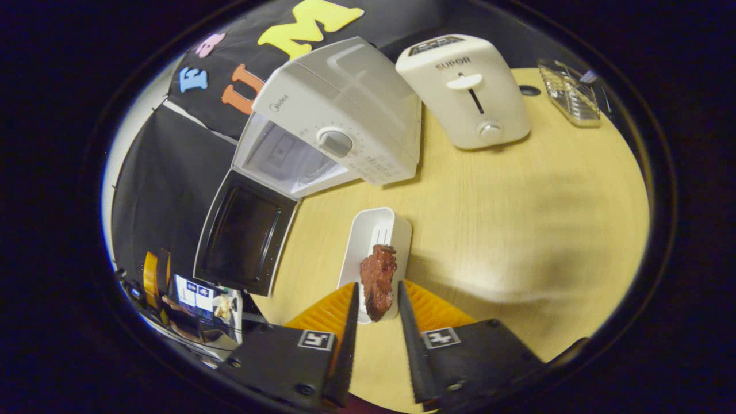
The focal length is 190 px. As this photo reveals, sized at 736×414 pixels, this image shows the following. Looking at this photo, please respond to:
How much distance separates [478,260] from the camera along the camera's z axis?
0.165 metres

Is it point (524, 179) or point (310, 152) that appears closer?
point (524, 179)

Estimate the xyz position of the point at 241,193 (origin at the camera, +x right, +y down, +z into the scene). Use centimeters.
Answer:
(-36.2, -5.5, 42.2)

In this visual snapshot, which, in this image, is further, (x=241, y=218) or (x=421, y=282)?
(x=241, y=218)

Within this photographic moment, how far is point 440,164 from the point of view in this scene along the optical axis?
25.2 cm

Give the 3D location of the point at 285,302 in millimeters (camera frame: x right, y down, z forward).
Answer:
(-220, 268, 383)

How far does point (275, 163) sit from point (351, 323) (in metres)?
0.528

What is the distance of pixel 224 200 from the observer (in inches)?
15.23

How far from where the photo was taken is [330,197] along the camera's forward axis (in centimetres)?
42.5

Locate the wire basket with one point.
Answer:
[569, 92]

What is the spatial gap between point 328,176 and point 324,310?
32.3 cm

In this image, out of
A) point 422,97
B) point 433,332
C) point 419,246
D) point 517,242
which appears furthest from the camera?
point 419,246

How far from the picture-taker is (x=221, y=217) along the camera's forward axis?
1.244 feet

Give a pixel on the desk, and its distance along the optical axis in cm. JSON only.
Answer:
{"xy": [517, 218], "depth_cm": 15.0}

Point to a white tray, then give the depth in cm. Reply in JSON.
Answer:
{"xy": [377, 236], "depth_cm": 26.0}

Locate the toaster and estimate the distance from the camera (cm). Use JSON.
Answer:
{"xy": [466, 89], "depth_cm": 12.4}

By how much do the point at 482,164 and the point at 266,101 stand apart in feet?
0.892

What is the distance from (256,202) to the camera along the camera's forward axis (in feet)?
1.492

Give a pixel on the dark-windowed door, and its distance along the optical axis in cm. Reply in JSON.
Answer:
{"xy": [244, 241], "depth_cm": 42.6}

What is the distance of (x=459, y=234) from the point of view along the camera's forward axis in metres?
0.192

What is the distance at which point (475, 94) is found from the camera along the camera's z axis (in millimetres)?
127

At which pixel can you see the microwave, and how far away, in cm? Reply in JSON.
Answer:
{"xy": [339, 109], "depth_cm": 15.5}

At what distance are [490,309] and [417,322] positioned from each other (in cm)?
11.1
